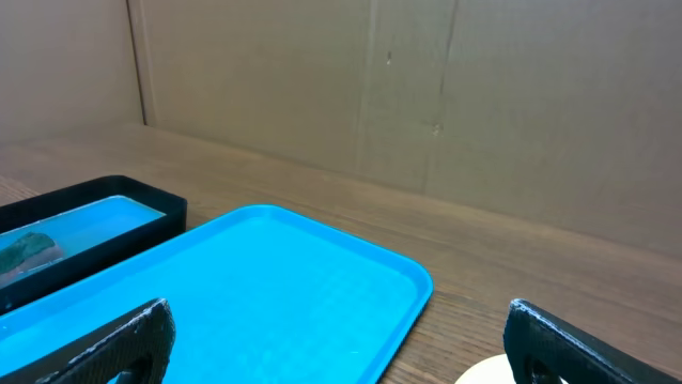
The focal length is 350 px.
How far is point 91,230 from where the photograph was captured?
0.454m

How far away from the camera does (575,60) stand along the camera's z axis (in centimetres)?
46.5

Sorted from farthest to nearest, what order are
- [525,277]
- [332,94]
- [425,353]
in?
1. [332,94]
2. [525,277]
3. [425,353]

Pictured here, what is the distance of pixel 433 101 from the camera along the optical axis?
577 mm

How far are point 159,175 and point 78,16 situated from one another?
0.507m

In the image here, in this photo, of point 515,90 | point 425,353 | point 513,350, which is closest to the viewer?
point 513,350

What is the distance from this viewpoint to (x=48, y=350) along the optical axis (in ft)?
0.949

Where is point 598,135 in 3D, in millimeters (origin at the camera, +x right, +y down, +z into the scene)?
(357, -79, 480)

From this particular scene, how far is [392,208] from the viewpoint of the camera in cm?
57.9

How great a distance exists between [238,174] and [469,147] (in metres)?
0.429

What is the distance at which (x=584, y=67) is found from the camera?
463 mm

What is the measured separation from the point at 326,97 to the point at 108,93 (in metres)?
0.644

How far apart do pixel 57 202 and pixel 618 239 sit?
31.75 inches

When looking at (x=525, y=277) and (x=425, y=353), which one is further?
(x=525, y=277)

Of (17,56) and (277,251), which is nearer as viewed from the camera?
(277,251)

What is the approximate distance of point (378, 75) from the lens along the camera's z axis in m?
0.608

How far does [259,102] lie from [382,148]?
1.001ft

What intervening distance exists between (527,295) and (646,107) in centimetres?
29.5

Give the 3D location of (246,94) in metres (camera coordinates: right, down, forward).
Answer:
(-0.212, -0.218, 0.775)

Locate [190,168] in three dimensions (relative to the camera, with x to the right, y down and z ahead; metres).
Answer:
(-0.304, -0.047, 0.697)

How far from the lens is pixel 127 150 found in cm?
78.0

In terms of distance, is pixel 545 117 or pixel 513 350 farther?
pixel 545 117

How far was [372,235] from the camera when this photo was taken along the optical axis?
0.495 m
